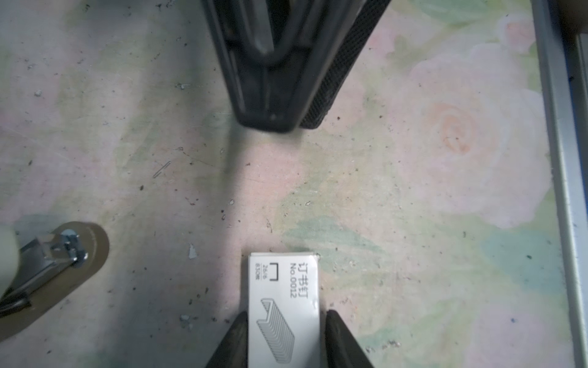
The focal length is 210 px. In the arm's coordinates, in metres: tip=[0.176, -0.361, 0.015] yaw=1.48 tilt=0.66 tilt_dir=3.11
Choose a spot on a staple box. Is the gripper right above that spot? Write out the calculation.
Staple box: pixel (283, 284)
Spot straight below the gripper: (284, 320)
Gap right in the picture ~ 0.000 m
Gap up in the picture ~ 0.016 m
Picture right, in the arm's axes = (cos(yaw), sin(yaw)) = (cos(1.48), sin(1.48)) = (0.091, 0.996)
Picture up, in the arm's axes = (-sin(yaw), cos(yaw)) = (-0.996, 0.091)
Move = gap right * picture right + gap up * picture up = 0.000 * (0.091, 0.996) + 0.016 * (-0.996, 0.091) = (-0.016, 0.001) m
Goal = tip + move = (0.176, -0.361) + (-0.016, 0.001) = (0.160, -0.360) m
Length of the move = sqrt((-0.016)**2 + 0.001**2) = 0.016 m
Lined up (within 0.02 m)? 0.016 < 0.02, so yes
